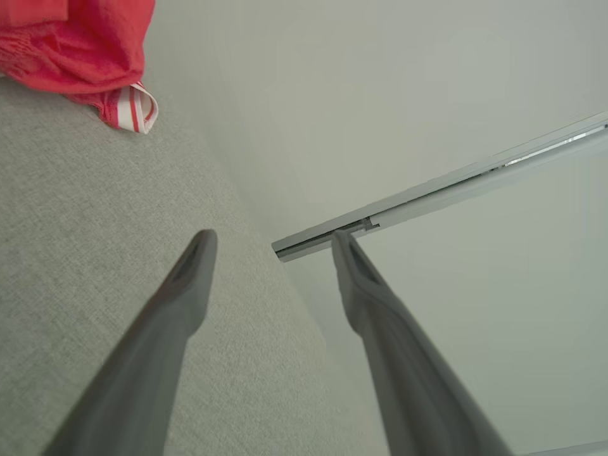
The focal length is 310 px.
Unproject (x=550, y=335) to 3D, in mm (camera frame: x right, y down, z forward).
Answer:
(659, 287, 855)

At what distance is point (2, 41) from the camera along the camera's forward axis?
0.13 metres

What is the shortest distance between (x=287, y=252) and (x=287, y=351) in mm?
474

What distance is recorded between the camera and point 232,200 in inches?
15.16

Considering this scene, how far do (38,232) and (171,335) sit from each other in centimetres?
14.2

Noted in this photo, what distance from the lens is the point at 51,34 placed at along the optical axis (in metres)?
0.16

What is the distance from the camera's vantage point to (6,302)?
13.2 centimetres

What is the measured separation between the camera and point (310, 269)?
83.9 centimetres

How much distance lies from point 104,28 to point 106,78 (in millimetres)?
31

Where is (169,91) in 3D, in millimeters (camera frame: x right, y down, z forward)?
(-153, -156, 338)

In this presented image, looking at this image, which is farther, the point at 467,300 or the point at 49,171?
the point at 467,300

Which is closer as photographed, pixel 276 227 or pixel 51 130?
pixel 51 130

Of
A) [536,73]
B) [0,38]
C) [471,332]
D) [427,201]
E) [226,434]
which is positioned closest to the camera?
[0,38]

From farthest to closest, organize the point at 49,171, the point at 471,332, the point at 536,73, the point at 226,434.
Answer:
the point at 471,332
the point at 536,73
the point at 226,434
the point at 49,171

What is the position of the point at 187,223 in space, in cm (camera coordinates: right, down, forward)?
(-10.6, -0.4, 27.7)

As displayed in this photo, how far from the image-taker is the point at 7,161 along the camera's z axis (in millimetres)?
152

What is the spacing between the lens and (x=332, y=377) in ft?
1.50

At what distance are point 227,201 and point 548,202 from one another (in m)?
0.71

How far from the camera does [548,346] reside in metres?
0.87

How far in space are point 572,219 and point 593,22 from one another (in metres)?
0.40

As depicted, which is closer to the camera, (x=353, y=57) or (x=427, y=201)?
(x=353, y=57)

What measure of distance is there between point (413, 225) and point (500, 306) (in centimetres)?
33.4

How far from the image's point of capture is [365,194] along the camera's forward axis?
0.72m
